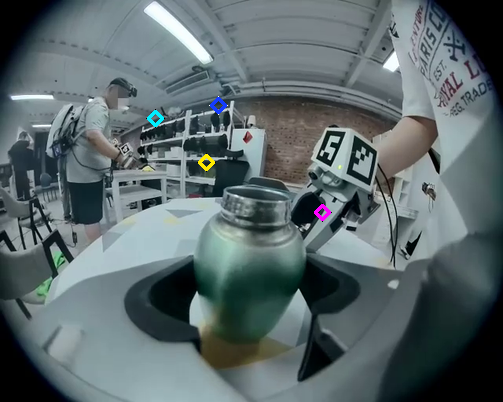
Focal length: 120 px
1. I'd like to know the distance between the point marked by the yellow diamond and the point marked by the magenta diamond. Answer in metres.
2.42
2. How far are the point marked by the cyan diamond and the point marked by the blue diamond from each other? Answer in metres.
2.76
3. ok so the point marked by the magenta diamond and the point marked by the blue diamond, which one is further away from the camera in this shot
point marked by the blue diamond
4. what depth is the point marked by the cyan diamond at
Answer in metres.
3.07
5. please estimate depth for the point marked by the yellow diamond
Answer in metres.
2.26
